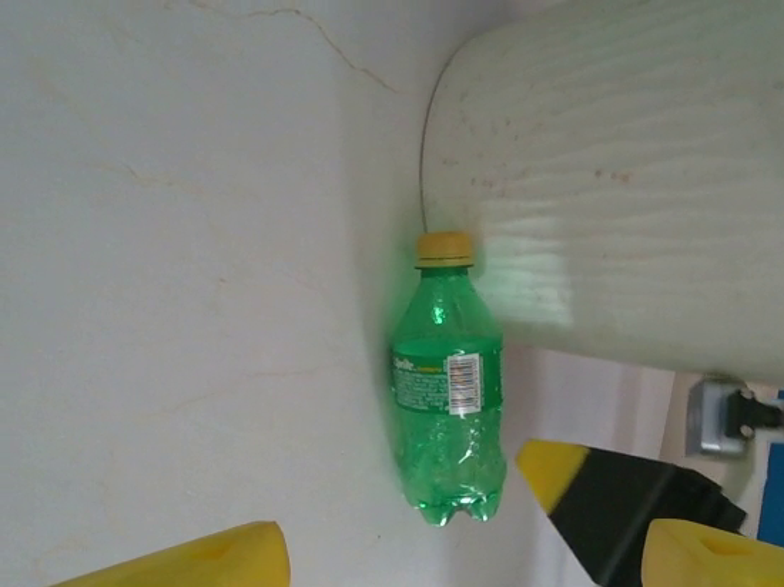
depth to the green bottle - 289 mm
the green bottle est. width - 58 mm
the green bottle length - 160 mm
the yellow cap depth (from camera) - 295 mm
